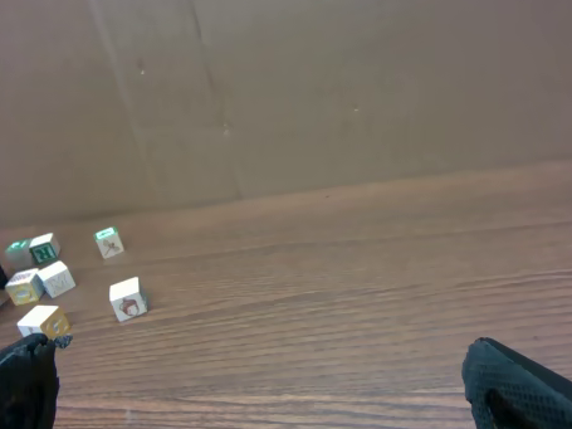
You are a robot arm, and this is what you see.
<question>how much left or right till im lined up with the cube at pixel (127, 296)</question>
<answer>Something like 14.8cm left.</answer>
